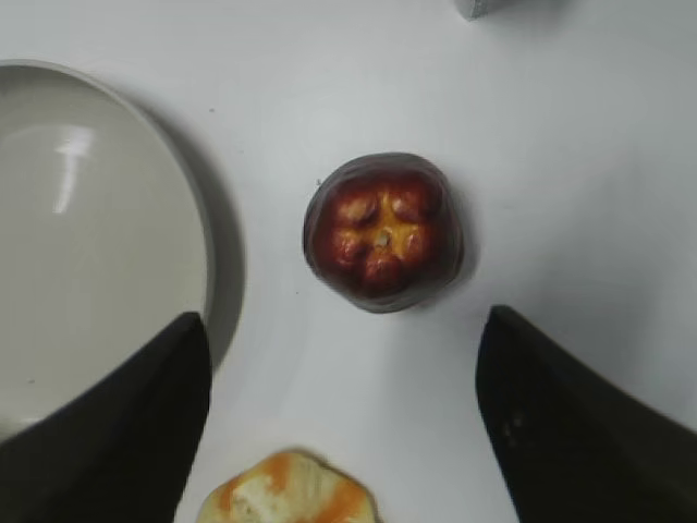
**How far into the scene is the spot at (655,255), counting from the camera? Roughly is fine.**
24 cm

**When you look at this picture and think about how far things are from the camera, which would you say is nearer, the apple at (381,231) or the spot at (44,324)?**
the apple at (381,231)

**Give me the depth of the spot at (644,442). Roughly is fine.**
7 cm

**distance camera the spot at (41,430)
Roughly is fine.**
7 cm

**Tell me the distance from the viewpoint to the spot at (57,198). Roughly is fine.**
28 cm

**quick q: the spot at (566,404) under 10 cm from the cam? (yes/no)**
yes

